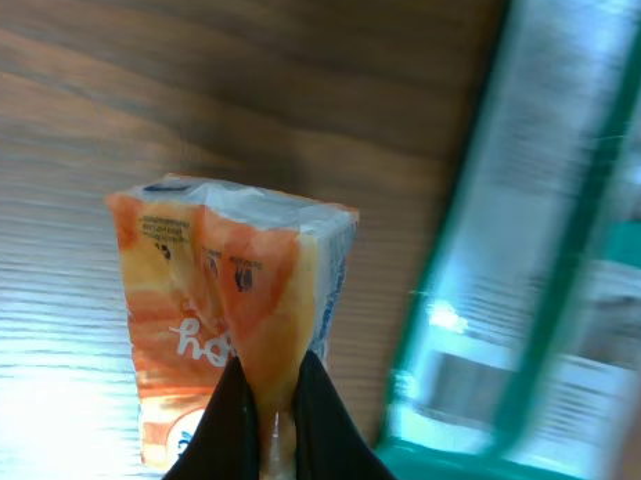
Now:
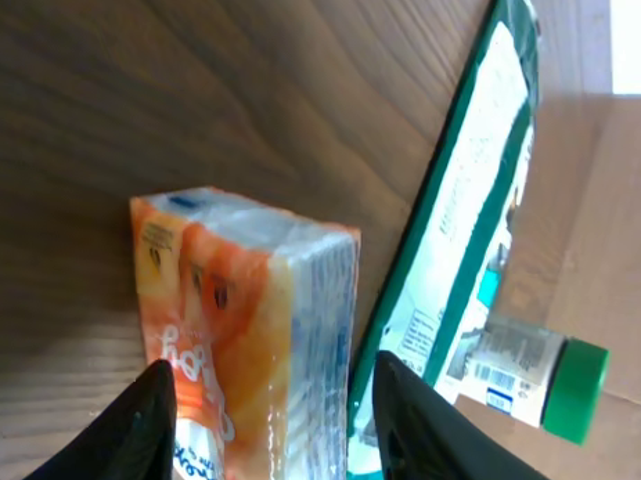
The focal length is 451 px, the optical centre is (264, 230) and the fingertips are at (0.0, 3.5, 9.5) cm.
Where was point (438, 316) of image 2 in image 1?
[522, 281]
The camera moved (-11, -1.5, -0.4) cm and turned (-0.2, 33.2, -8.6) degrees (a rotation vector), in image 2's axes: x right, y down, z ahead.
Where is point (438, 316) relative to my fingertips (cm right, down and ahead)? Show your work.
Match in image 1: (522, 281)
Lens distortion: small
With the camera's turn undone = (522, 281) rotated by (0.2, -33.2, 8.6) degrees = (229, 288)
Shift in x = 229 - 438 = -209 px
Pixels from centre = 229 - 264 = -35 px
Depth = (focal length * move right - pixels from centre * move ahead) / shift = (451 * (-11) - (-35) * (-0.4)) / (-209) = (-4961 - 14) / (-209) = -4975 / (-209) = 23.8 cm
Right of the camera = (x - centre x) * depth / focal length = (438 - 264) * 23.8 / 451 = 9.2 cm
Down from the camera = (y - centre y) * depth / focal length = (316 - 230) * 23.8 / 451 = 4.5 cm
From the fingertips = (right, down, depth) - fingertips = (9.2, 4.5, 23.8) - (0.0, 3.5, 9.5) = (9.2, 1.0, 14.3) cm
Between the fingers? no
